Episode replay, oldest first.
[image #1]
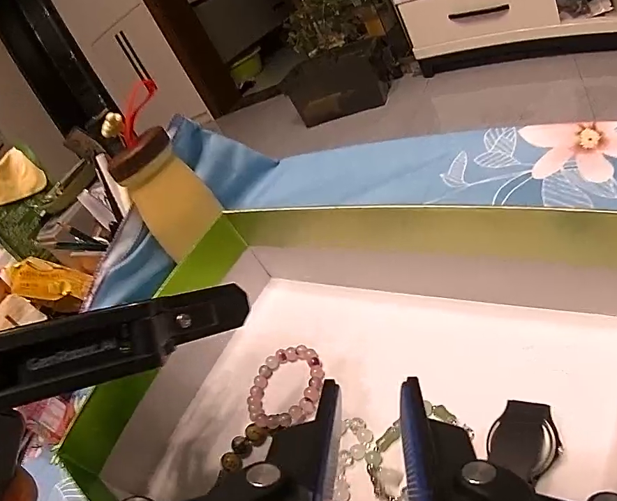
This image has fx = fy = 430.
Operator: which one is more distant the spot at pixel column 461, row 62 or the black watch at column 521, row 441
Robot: the spot at pixel column 461, row 62
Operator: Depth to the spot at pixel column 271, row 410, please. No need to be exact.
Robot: Roughly 25 centimeters.
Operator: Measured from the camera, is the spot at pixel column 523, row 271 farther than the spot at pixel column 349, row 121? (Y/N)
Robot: N
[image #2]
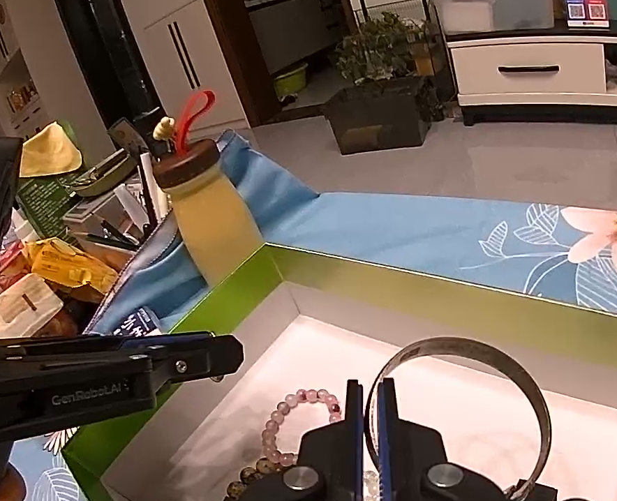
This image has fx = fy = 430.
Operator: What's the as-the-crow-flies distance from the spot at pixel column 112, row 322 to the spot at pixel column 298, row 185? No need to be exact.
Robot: approx 25 centimeters
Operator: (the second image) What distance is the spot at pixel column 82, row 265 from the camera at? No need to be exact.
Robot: Roughly 45 centimeters from the viewpoint.
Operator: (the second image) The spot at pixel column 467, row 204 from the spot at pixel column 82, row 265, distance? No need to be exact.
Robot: I get 42 centimeters.
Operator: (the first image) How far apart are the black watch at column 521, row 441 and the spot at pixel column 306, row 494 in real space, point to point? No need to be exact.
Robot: They're about 11 centimeters apart.
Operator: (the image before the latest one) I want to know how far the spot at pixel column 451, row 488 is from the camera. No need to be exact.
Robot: Depth: 7 centimeters.
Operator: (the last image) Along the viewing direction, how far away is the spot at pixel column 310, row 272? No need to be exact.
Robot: The depth is 29 centimeters.
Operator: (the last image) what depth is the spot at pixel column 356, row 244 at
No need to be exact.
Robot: 40 centimeters from the camera.
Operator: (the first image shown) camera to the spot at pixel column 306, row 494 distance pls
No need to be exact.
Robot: Maybe 7 centimeters.
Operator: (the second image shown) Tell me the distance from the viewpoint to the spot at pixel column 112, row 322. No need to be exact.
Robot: Roughly 38 centimeters from the viewpoint.
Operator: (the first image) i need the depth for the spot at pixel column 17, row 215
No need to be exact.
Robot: Its depth is about 54 centimeters.
